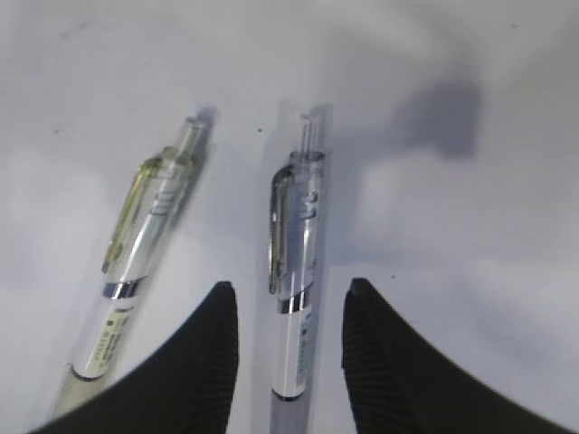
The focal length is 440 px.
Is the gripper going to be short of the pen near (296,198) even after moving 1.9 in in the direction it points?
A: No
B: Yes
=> A
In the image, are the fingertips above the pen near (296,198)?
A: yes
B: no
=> B
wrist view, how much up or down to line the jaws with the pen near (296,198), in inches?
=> Up by 0.7 in.
